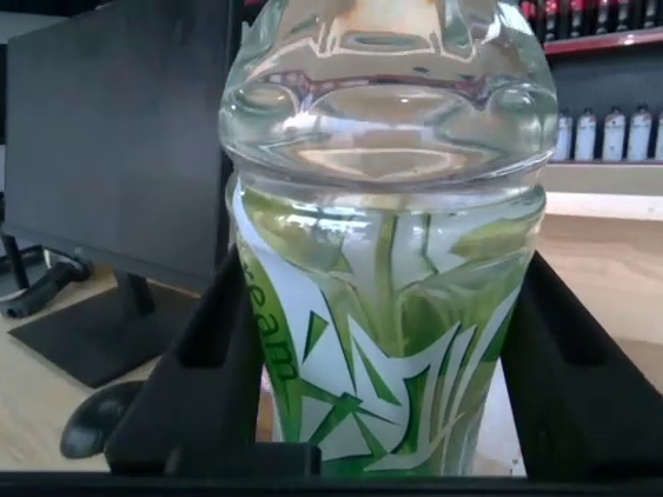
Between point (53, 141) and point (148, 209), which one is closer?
point (148, 209)

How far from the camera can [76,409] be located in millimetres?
434

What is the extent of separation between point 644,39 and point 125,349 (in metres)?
1.751

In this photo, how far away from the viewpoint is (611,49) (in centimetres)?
160.3

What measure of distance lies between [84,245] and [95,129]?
0.133 m

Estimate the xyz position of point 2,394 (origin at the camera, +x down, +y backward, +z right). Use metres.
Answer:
(0.147, -0.465, -0.330)

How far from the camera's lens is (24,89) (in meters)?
0.642

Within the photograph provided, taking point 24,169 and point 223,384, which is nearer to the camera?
point 223,384

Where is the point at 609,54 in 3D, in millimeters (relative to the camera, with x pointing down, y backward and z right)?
(-710, -1615, 1019)

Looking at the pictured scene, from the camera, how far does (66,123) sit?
1.830 ft

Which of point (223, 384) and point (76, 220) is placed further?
point (76, 220)

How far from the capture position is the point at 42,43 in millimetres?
598

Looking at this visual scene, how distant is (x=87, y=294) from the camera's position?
669 mm

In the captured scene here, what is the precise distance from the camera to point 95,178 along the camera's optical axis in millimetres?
515

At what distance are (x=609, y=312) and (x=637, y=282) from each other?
0.042 meters

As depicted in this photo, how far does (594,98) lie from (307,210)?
1.988m

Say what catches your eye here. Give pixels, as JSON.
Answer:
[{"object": "water bottle", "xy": [383, 276]}]

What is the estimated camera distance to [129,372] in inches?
18.88
